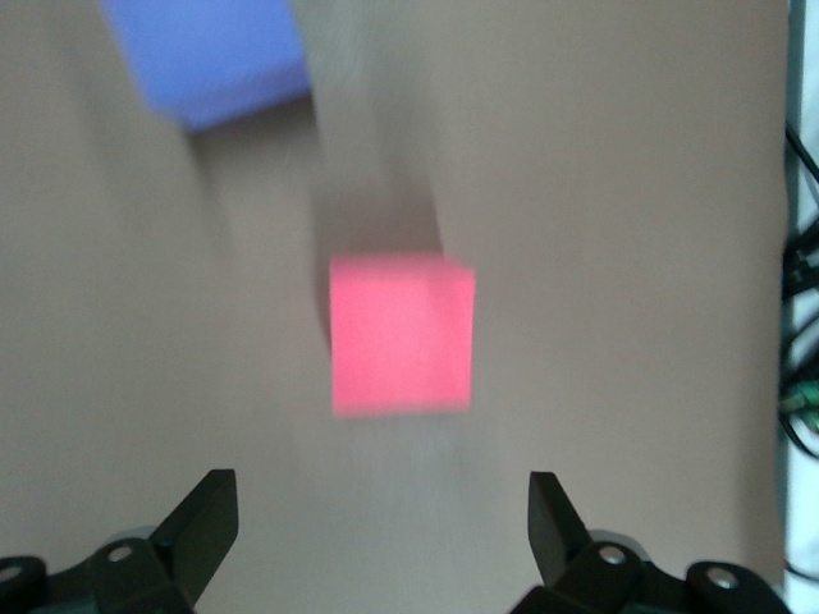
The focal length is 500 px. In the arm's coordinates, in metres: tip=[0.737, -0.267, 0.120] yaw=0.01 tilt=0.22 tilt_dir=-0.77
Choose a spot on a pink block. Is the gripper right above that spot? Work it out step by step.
Pink block: pixel (402, 307)
Going straight down, the gripper lands at: (361, 373)
Offset right in the picture ≈ 0.016 m
Offset up in the picture ≈ 0.052 m
Picture right, in the arm's axes = (cos(yaw), sin(yaw)) = (cos(0.01), sin(0.01)) = (1.000, 0.010)
Picture up, in the arm's axes = (-sin(yaw), cos(yaw)) = (-0.010, 1.000)
Move = offset right × picture right + offset up × picture up = 0.016 × (1.000, 0.010) + 0.052 × (-0.010, 1.000) = (0.015, 0.052) m
New position = tip + move = (0.737, -0.267) + (0.015, 0.052) = (0.752, -0.215) m
Length of the move = √(0.015² + 0.052²) = 0.054 m
Lined up (within 0.02 m)? 0.054 ≥ 0.02, so no
